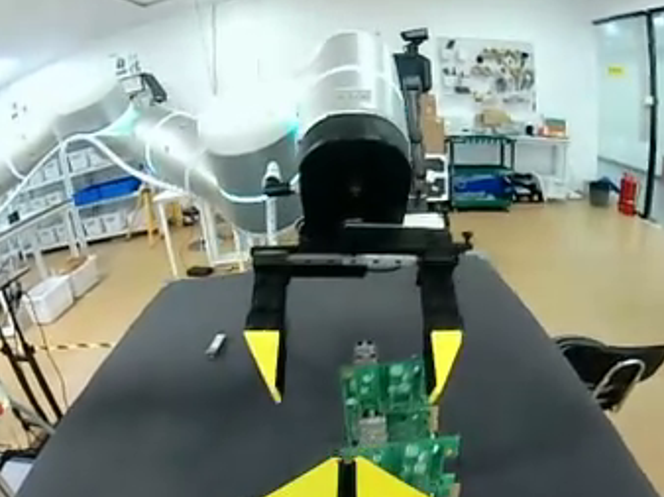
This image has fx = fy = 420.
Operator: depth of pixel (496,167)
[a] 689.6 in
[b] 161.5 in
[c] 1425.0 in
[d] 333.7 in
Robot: [b]
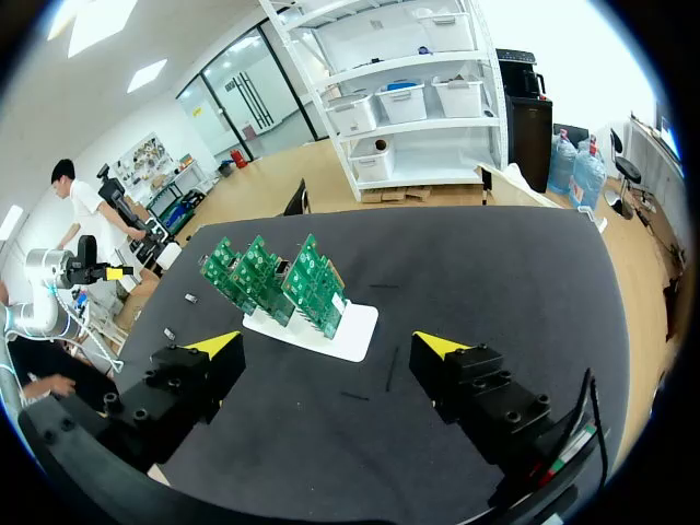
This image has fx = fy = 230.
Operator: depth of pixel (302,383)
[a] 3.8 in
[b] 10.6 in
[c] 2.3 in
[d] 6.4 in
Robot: [b]
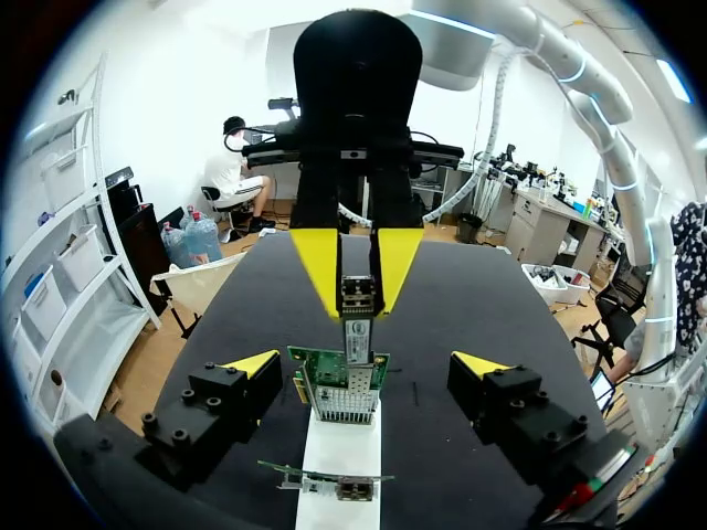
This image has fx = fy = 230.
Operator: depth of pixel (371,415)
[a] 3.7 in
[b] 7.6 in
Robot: [b]
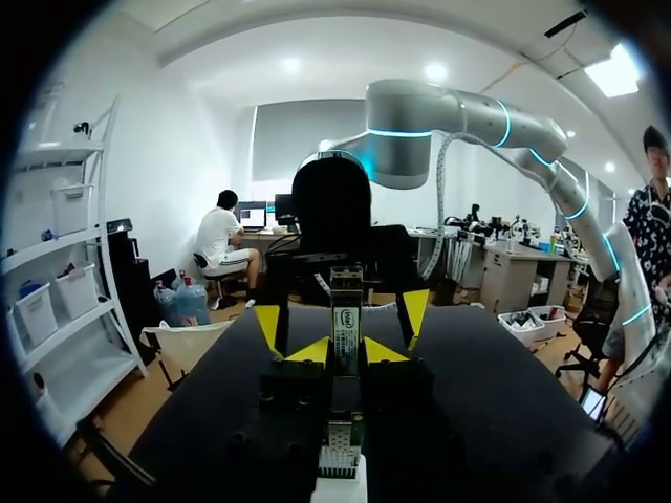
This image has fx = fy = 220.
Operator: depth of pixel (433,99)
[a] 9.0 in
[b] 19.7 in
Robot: [a]
